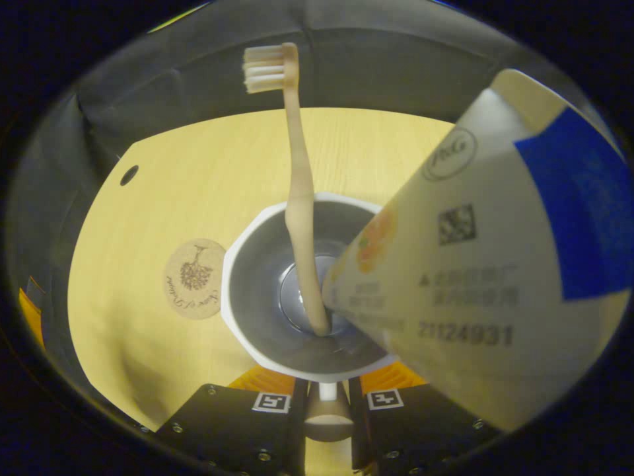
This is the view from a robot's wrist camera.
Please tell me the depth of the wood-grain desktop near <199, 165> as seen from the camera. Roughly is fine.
approximately 27 cm

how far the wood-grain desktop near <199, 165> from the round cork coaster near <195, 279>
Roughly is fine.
approximately 19 cm

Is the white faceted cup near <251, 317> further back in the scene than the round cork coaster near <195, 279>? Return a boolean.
false

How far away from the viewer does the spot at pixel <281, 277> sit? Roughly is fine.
approximately 14 cm

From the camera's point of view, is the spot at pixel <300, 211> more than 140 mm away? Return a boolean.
false

